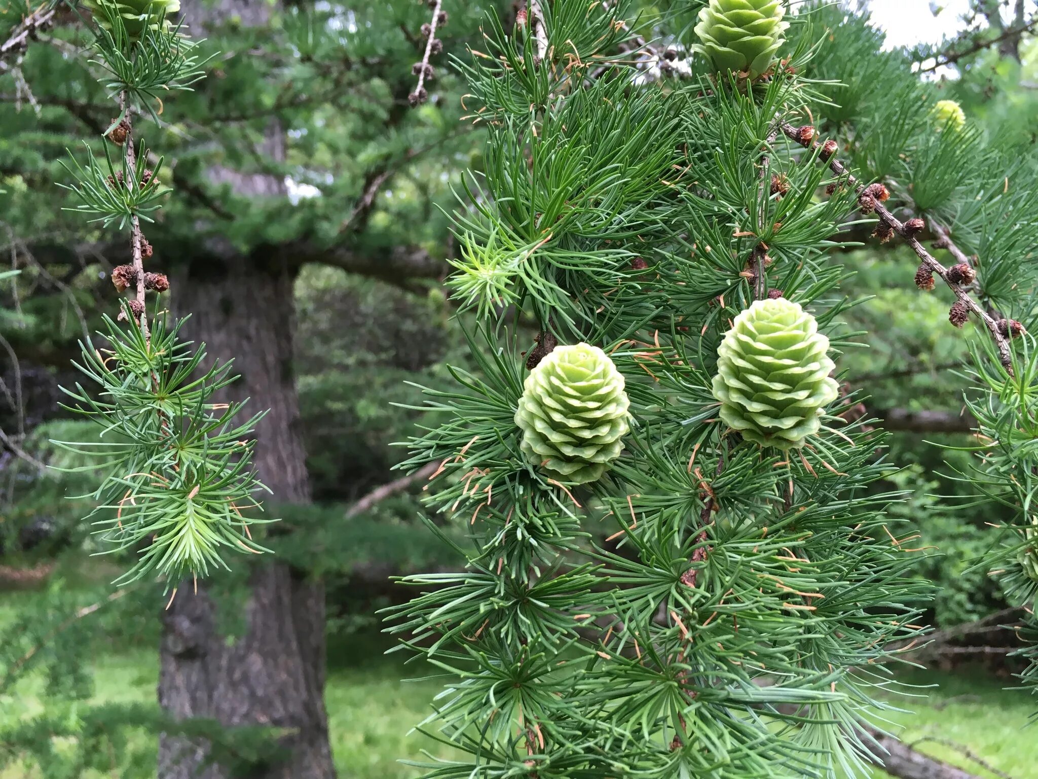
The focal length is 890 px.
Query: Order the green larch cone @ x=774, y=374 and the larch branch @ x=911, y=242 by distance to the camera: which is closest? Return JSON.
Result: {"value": "green larch cone"}
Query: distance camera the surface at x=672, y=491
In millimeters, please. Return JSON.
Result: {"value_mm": 191}
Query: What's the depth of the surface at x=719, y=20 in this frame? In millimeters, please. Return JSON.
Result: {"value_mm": 226}
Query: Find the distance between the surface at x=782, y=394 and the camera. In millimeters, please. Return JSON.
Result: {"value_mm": 177}
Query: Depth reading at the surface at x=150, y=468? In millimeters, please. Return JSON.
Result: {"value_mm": 199}
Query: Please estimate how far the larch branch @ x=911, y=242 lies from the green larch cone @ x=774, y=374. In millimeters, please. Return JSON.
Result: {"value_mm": 62}
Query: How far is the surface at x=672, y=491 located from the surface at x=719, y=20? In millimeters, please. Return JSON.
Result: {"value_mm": 122}
